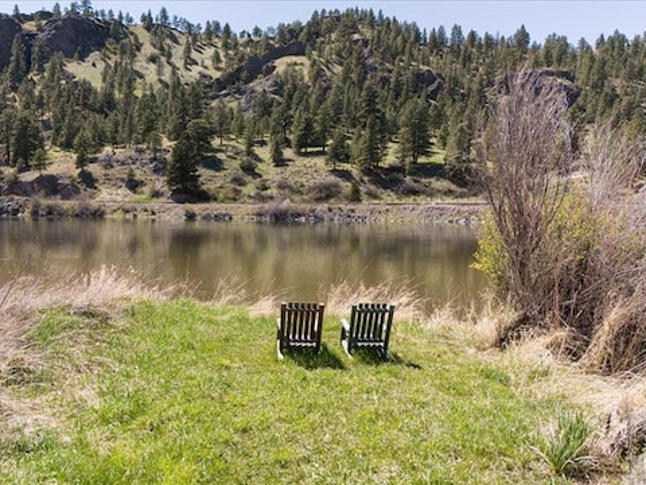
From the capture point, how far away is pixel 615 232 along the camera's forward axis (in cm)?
931

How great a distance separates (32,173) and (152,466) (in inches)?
2978

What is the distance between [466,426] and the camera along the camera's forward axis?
585cm

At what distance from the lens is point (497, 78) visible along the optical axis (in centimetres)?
1055

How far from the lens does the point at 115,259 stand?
28304 millimetres

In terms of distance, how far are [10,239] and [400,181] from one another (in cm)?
5352

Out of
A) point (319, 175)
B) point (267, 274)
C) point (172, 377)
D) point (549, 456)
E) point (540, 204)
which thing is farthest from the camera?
point (319, 175)

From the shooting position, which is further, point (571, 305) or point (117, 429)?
point (571, 305)

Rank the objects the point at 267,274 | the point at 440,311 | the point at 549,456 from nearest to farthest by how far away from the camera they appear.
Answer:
the point at 549,456 < the point at 440,311 < the point at 267,274

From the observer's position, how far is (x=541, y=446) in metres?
5.41

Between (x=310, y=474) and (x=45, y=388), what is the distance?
390 centimetres

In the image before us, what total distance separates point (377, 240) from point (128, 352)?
115ft

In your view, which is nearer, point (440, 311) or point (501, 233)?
point (501, 233)

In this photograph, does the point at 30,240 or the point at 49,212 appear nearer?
the point at 30,240

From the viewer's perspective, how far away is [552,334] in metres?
9.33

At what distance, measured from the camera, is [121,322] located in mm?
9665

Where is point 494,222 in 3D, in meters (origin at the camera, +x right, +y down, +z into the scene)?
(3.36, -0.38, 10.58)

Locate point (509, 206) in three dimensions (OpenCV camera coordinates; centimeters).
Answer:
(338, -65, 981)

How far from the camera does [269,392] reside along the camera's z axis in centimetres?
661

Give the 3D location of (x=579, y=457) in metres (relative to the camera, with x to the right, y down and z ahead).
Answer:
(2.45, 2.06, 5.22)

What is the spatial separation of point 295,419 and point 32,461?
2.66 meters

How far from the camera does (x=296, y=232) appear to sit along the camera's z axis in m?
48.0

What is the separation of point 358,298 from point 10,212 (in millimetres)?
58904
